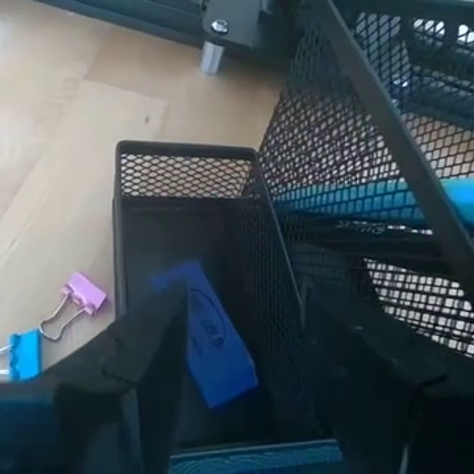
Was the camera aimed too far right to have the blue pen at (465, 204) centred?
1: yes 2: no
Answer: 2: no
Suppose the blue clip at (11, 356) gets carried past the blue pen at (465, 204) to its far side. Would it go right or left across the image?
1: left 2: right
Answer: 2: right
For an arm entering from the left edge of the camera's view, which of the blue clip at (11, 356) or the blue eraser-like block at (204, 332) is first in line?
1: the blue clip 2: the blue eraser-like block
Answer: 1: the blue clip
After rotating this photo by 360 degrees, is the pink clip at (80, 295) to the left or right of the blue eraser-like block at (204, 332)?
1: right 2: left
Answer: 2: left
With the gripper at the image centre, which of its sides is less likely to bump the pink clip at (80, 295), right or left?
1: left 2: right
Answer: 2: right
